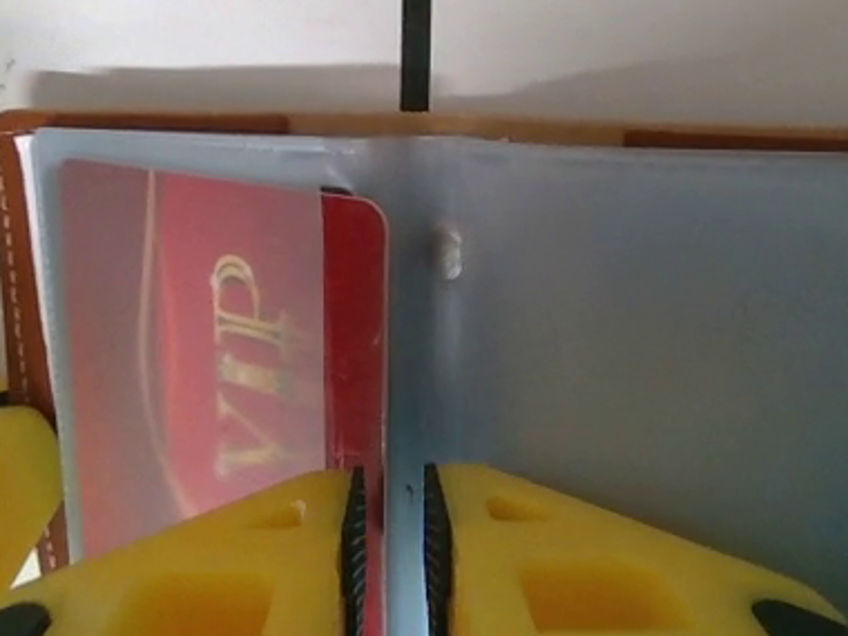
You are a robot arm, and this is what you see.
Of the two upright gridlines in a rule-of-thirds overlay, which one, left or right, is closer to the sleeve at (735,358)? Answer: right
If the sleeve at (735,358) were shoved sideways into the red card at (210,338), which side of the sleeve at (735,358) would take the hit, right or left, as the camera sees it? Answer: left
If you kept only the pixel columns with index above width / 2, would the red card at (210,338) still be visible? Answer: no
